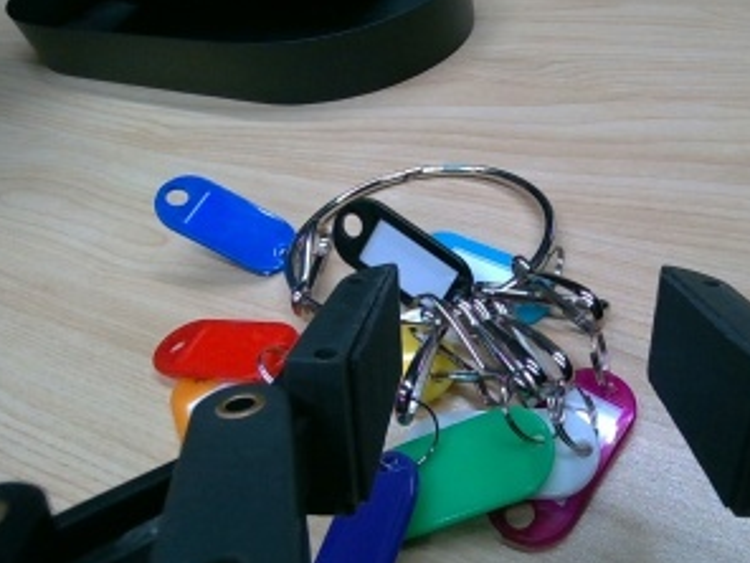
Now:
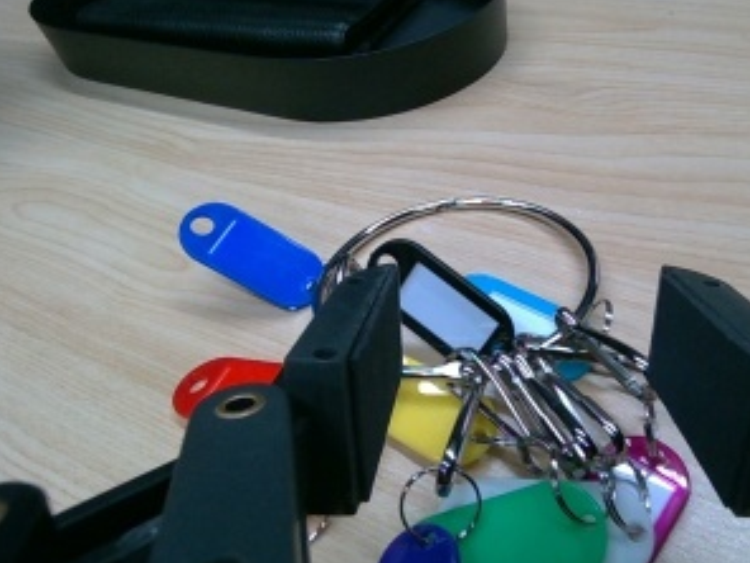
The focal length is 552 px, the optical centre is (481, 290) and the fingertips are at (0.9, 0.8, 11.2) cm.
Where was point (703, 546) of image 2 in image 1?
[647, 462]
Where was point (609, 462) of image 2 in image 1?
[557, 388]
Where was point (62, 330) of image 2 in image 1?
[46, 305]
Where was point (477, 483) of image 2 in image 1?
[435, 412]
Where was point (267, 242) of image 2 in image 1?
[241, 212]
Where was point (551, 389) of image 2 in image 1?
[507, 329]
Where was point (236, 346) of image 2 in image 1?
[213, 309]
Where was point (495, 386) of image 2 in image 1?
[455, 329]
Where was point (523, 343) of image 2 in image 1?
[480, 289]
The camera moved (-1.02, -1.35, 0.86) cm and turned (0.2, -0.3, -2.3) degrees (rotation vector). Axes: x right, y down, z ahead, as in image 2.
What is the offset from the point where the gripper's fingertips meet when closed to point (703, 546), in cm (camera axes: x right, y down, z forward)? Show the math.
Same point in image 1: (647, 462)
Lens distortion: small
Without the rotation = (647, 462) rotated by (-0.2, 0.3, 2.3) degrees = (643, 471)
Parallax in y = 471 - 546 = -75 px
Pixels from centre = 471 - 290 = 181 px
Depth = (focal length × move down - pixels from centre × move ahead) / parallax = (552 × (-1.35) - 181 × 0.86) / (-75) = (-745.2 - 155.66) / (-75) = -900.86 / (-75) = 12.0 cm
Right of the camera = (x - centre x) × depth / focal length = (703 - 481) × 12.0 / 552 = 4.8 cm
Down from the camera = (y - centre y) × depth / focal length = (546 - 290) × 12.0 / 552 = 5.6 cm
Offset = (right, down, depth) - fingertips = (4.8, 5.6, 12.0) - (0.9, 0.8, 11.2) = (3.9, 4.8, 0.8) cm
Would closing now pinch that exact spot? no
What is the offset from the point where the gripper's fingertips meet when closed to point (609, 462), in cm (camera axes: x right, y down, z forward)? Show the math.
Same point in image 1: (557, 388)
Lens distortion: small
Without the rotation = (557, 388) rotated by (-0.2, 0.3, 2.3) degrees = (556, 393)
Parallax in y = 393 - 462 = -69 px
Pixels from centre = 393 - 290 = 103 px
Depth = (focal length × move down - pixels from centre × move ahead) / parallax = (552 × (-1.35) - 103 × 0.86) / (-69) = (-745.2 - 88.58) / (-69) = -833.78 / (-69) = 12.1 cm
Right of the camera = (x - centre x) × depth / focal length = (609 - 481) × 12.1 / 552 = 2.8 cm
Down from the camera = (y - centre y) × depth / focal length = (462 - 290) × 12.1 / 552 = 3.8 cm
Offset = (right, down, depth) - fingertips = (2.8, 3.8, 12.1) - (0.9, 0.8, 11.2) = (1.9, 3.0, 0.9) cm
Would closing now pinch that exact spot? no
